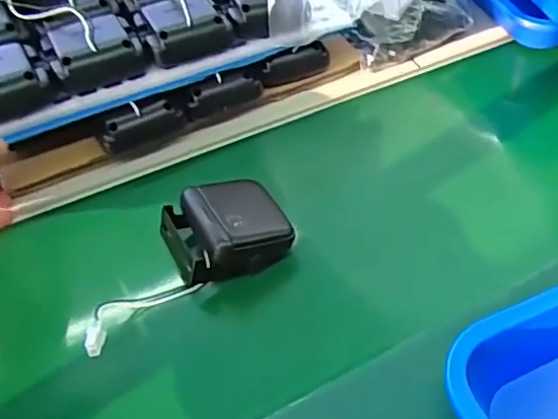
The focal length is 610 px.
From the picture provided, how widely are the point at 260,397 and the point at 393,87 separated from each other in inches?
13.49

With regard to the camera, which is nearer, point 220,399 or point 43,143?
point 220,399

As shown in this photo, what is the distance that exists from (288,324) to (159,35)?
25.2cm

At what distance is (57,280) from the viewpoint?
1.866ft

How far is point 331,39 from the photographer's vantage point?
0.607m

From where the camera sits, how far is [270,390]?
1.428ft

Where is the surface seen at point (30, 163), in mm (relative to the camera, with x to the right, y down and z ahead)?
(-196, -36, 533)

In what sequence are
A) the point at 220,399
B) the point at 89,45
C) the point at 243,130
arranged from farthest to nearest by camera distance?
the point at 243,130
the point at 89,45
the point at 220,399

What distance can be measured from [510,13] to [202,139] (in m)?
0.330

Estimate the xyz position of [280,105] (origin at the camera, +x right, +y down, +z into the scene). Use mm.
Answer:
(4, -98, 584)

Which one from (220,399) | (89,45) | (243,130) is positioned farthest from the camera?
(243,130)

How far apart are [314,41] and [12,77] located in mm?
245

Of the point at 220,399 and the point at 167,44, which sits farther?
the point at 167,44

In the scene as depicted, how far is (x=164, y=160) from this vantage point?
54.6cm

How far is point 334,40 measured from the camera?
608 millimetres

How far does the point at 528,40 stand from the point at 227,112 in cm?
32.2

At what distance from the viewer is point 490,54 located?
2.094 feet

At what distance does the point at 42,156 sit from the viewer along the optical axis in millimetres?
530

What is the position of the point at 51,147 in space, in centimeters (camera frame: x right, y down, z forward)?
(-18.0, -4.9, 53.1)

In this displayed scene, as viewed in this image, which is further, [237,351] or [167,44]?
[167,44]

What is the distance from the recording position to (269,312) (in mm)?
475

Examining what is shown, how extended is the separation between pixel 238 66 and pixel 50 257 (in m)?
0.233

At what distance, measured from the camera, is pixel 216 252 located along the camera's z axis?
16.83 inches
